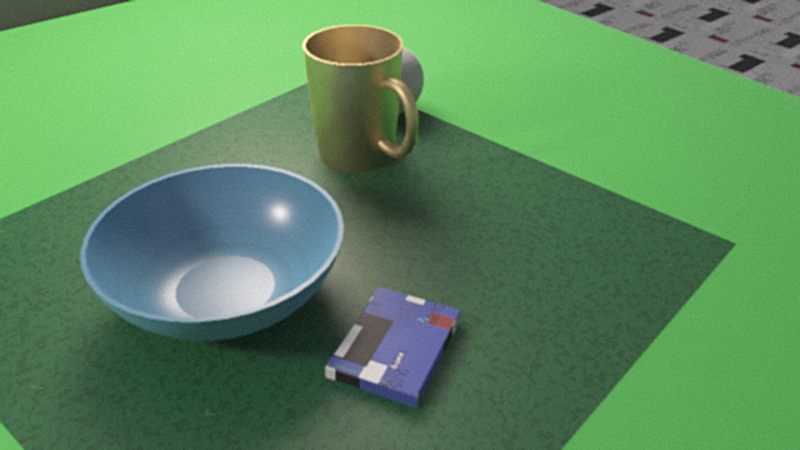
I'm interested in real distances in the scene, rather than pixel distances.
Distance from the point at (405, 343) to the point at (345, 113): 22 centimeters
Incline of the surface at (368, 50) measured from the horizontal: 88°
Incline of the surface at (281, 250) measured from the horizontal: 33°
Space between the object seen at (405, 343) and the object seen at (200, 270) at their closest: 3 centimeters
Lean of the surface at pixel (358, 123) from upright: 4°
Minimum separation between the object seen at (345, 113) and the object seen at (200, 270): 8 centimeters
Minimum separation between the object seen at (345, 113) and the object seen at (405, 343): 14 centimeters
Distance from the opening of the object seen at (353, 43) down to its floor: 10 centimeters
